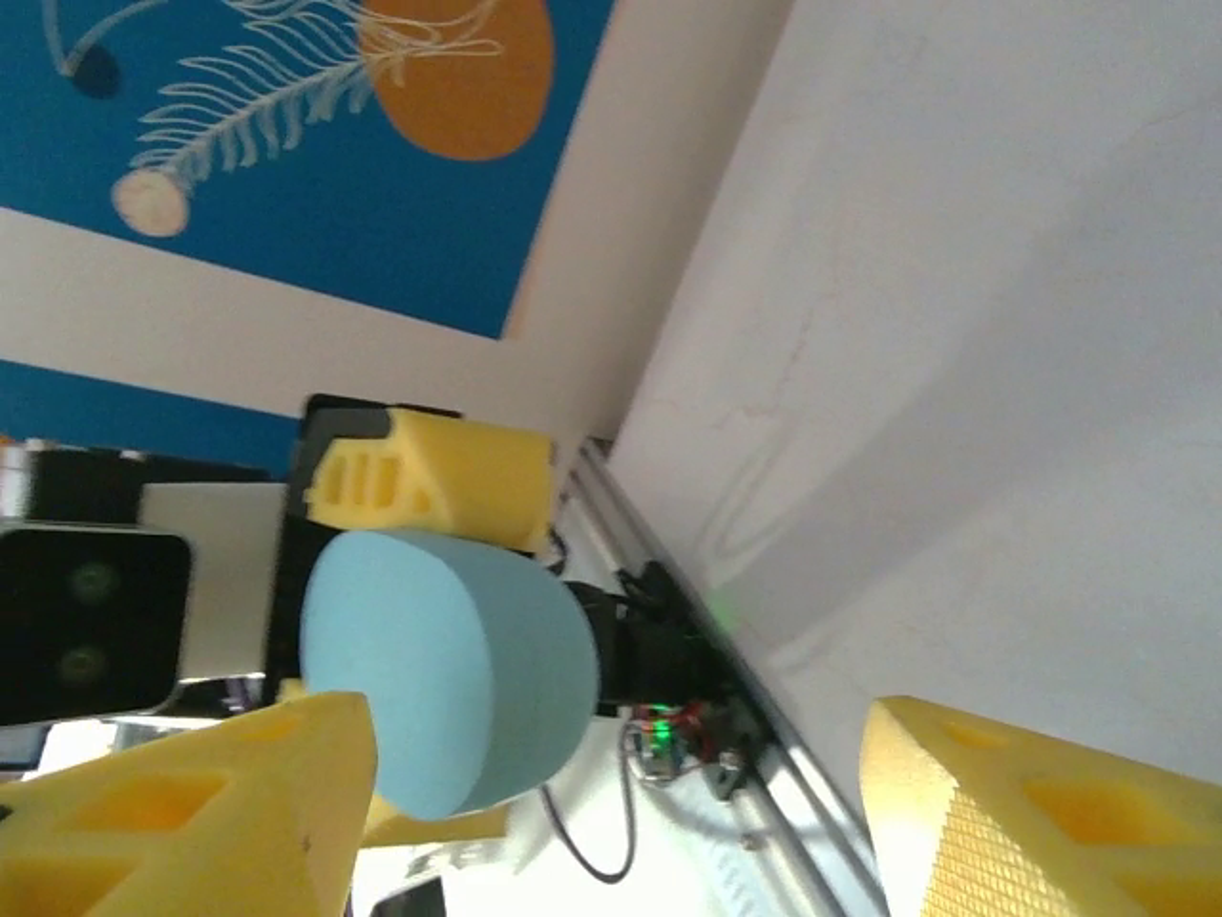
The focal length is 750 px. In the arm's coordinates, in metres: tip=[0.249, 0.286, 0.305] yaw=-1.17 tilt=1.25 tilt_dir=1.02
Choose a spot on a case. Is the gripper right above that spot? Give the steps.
Case: at (449, 669)
Going straight down, the gripper lands: right of the picture
Offset right in the picture ≈ -0.017 m
Offset up in the picture ≈ 0.008 m
Picture right, in the arm's axes = (cos(yaw), sin(yaw)) = (cos(-1.17), sin(-1.17)) = (0.390, -0.921)
Picture up, in the arm's axes = (-sin(yaw), cos(yaw)) = (0.921, 0.390)
Move = offset right × picture right + offset up × picture up = -0.017 × (0.390, -0.921) + 0.008 × (0.921, 0.390) = (0.001, 0.019) m
Target = tip + move = (0.249, 0.286) + (0.001, 0.019) = (0.250, 0.305) m
Distance to move = √(0.001² + 0.019²) = 0.019 m
Lined up (within 0.02 m)? 0.019 < 0.02, so yes
